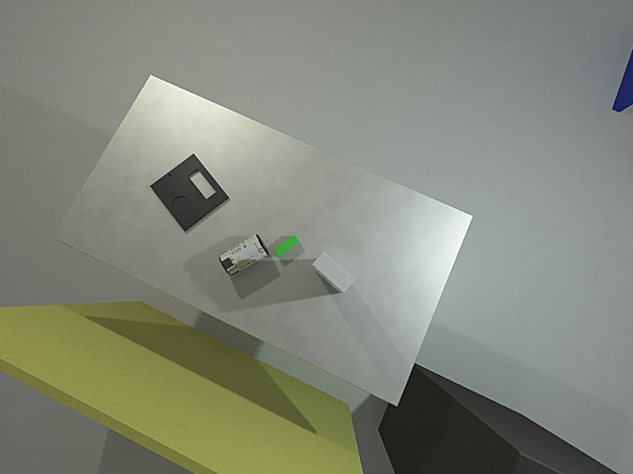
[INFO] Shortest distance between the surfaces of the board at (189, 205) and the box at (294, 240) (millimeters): 212
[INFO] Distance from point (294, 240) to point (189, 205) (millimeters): 327
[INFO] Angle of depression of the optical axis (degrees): 82
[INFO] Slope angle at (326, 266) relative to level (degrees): 0
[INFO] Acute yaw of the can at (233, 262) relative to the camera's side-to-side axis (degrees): 30
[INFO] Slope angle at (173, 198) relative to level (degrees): 6
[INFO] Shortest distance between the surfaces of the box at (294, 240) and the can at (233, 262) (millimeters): 16
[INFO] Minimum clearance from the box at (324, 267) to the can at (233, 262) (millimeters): 133
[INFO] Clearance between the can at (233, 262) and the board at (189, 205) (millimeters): 130
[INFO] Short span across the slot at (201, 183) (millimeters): 36
